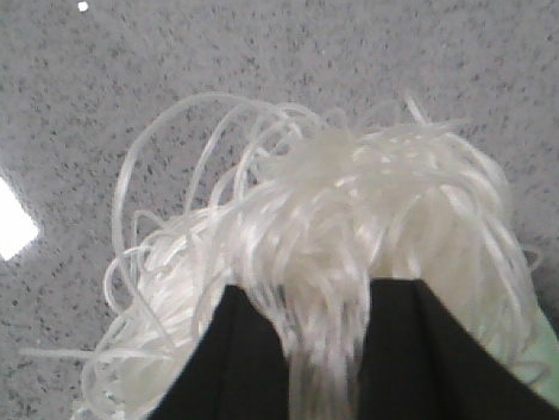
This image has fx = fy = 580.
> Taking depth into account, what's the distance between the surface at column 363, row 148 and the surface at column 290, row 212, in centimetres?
2.7 centimetres
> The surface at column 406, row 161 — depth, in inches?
5.4 inches
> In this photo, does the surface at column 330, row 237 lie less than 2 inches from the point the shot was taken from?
Nope
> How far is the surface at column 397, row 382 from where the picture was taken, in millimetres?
84 millimetres
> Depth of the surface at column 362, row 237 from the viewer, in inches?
4.8 inches
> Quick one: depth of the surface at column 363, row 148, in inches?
5.5 inches
